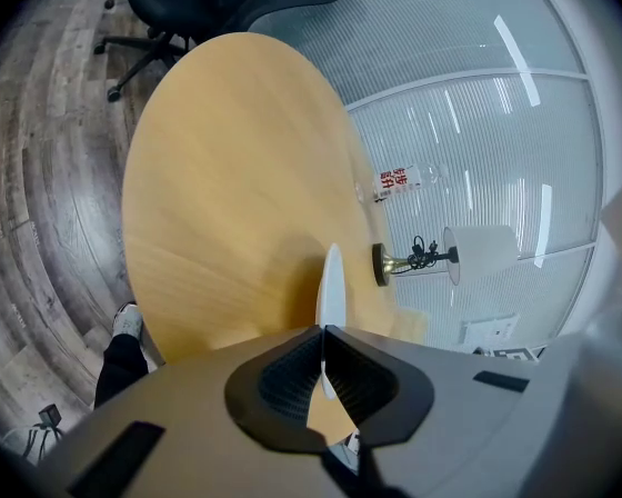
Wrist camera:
### Could you tell me how far apart the spot at (322, 307) and the spot at (282, 178) really are in mm? Return JSON.
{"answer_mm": 134}

### Out of the spot at (301, 148) and the spot at (244, 291), which one is the farther away? Return JSON.
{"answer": "spot at (301, 148)"}

### Which object, the spot at (306, 237) or the spot at (322, 307), has more distance to the camera? Return JSON.
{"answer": "spot at (306, 237)"}

### Which one is closer up, the spot at (254, 235) or the spot at (196, 178)? Return JSON.
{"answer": "spot at (196, 178)"}

### Along the viewing direction, how far away is the spot at (282, 178) in mm? Return JSON.
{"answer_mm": 169}

